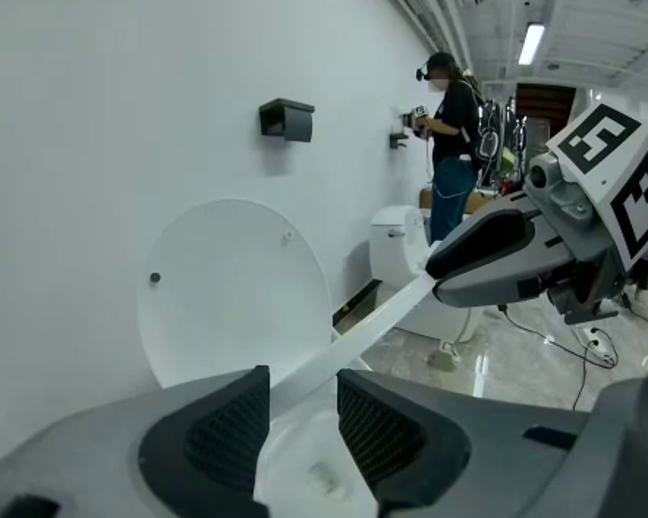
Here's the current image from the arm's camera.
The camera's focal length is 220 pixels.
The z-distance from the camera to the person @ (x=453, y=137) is 120 centimetres.
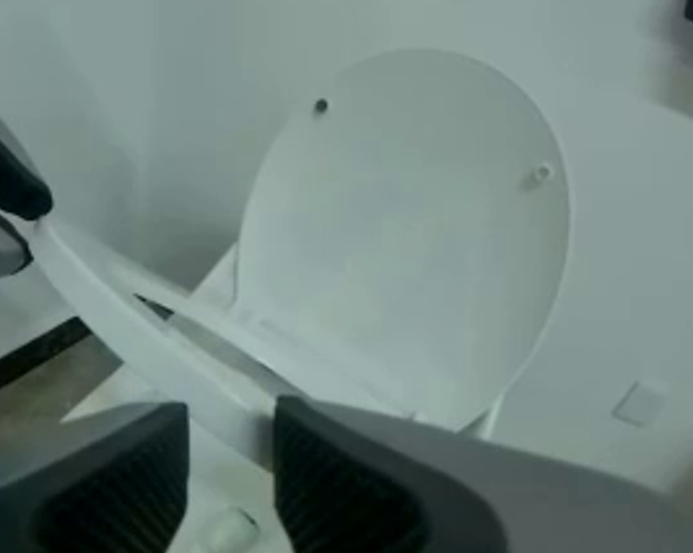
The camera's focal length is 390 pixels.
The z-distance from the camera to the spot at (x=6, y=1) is 38 centimetres.
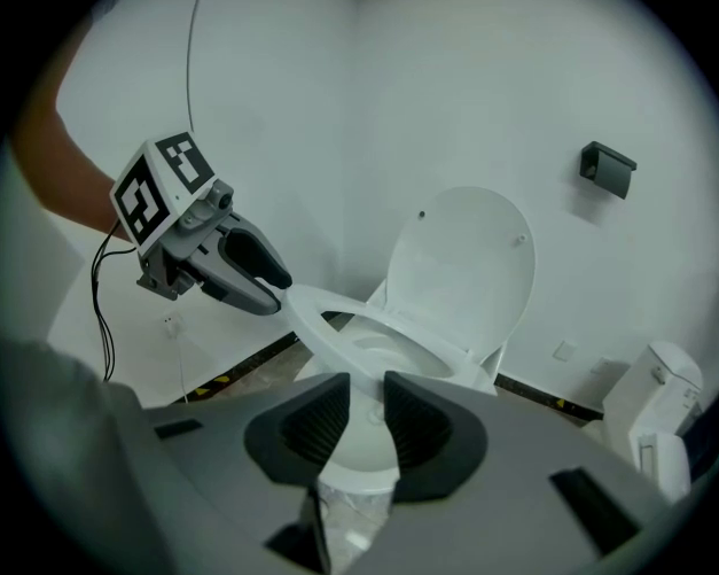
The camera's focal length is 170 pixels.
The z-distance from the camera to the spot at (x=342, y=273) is 113 centimetres.
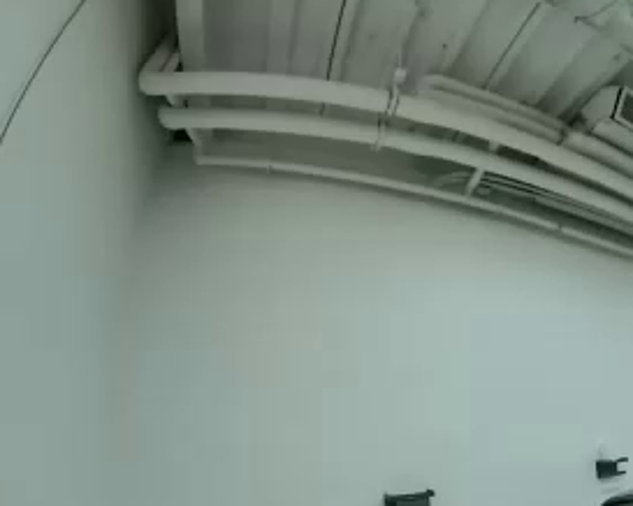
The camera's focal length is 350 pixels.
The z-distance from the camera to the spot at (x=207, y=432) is 123 centimetres.
